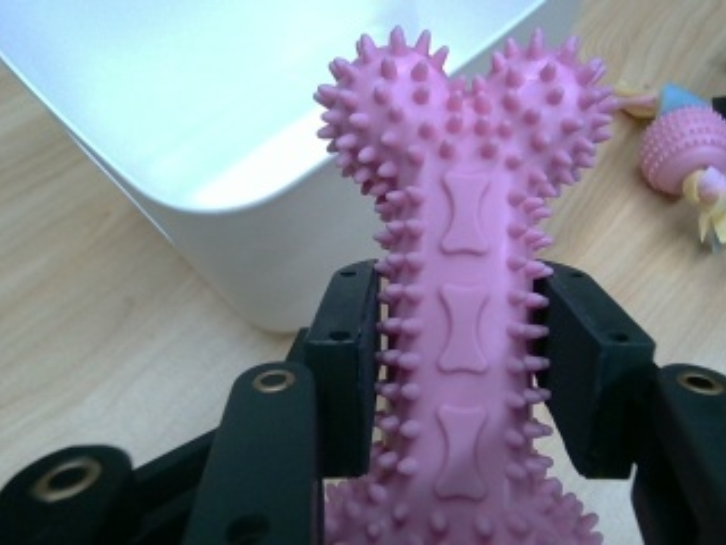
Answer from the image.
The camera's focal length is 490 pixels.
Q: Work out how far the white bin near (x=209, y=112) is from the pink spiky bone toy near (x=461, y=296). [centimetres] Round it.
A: 32 centimetres
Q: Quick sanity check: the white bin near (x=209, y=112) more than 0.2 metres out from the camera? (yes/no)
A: yes
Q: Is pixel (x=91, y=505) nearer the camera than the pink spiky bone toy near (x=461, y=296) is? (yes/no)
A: yes
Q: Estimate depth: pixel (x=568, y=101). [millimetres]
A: 81 millimetres
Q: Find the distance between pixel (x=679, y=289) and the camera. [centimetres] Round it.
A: 30 centimetres
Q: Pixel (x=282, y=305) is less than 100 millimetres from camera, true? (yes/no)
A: no
